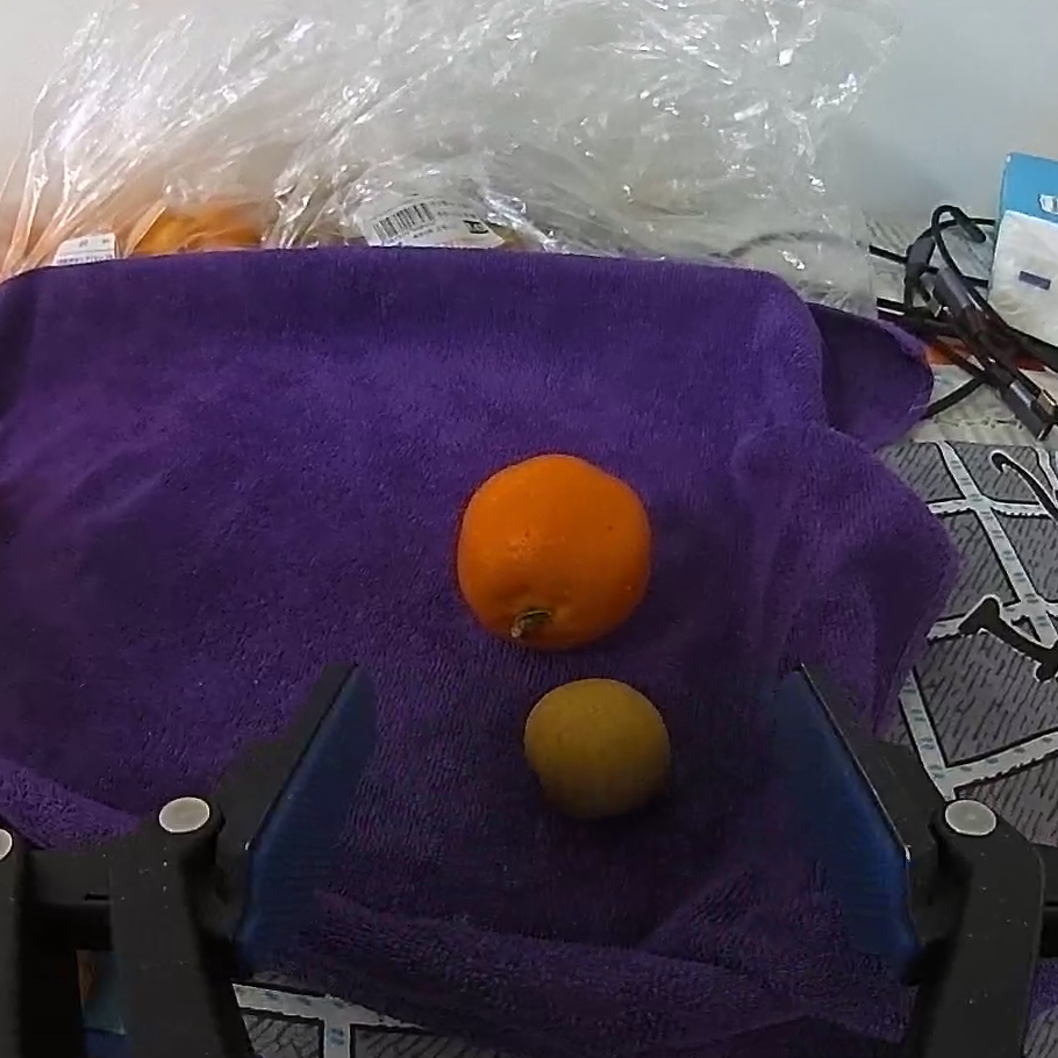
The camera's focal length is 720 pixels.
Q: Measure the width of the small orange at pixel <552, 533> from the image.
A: 39 millimetres
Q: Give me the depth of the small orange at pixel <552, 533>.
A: 139 millimetres
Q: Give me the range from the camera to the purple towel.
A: 206 millimetres
